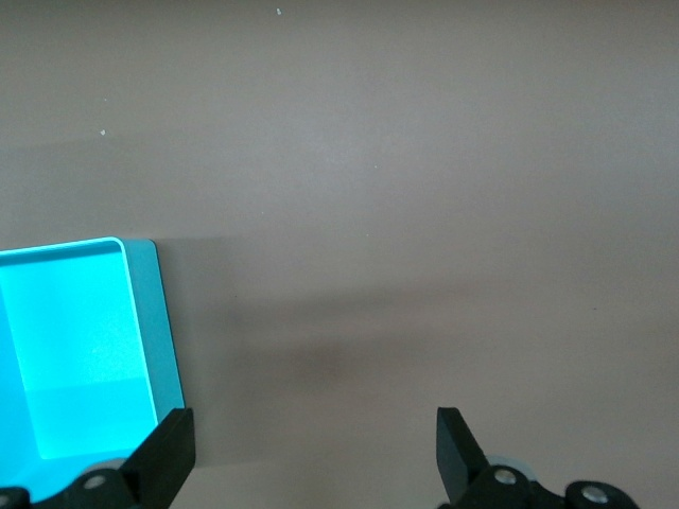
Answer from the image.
the turquoise tray seen at <149, 330> vs the surface at <352, 293>, which is further away -> surface at <352, 293>
Calculate the distance from the surface at <352, 293> to the turquoise tray seen at <149, 330>. Answer in mm. Number only. -> 264
I'd like the distance from the camera to the surface at <425, 146>. Answer in mm. Number only. -> 549
How far is the surface at <19, 294> from where the picture was taken (mm)? Number only. -> 565
Check: the surface at <278, 293> nearer than 230 millimeters to camera? (Y/N) -> N
What depth would a depth sensor at the camera report for the surface at <435, 234> (mm)? Number only. -> 566
dist the surface at <425, 146> to the surface at <410, 301> (mm)? Number only. -> 213
How far does the camera sit from the surface at <410, 301> (mm)? Number only. -> 579
